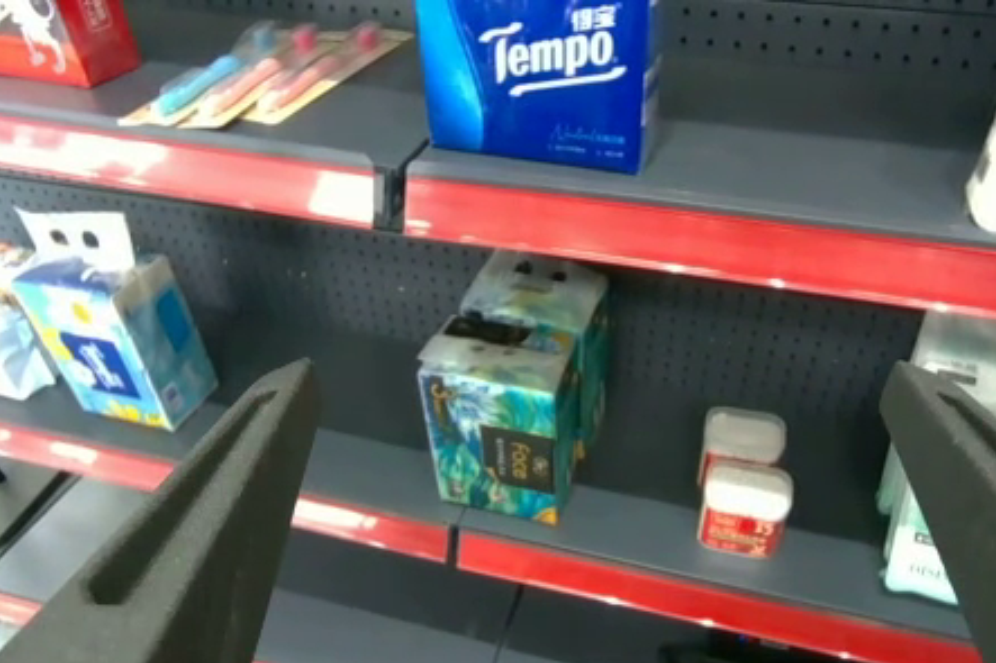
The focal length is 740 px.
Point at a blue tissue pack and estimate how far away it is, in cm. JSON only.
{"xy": [542, 68], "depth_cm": 47.4}
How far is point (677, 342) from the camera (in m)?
0.862
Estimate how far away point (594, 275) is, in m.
0.768
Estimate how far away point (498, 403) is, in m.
0.663
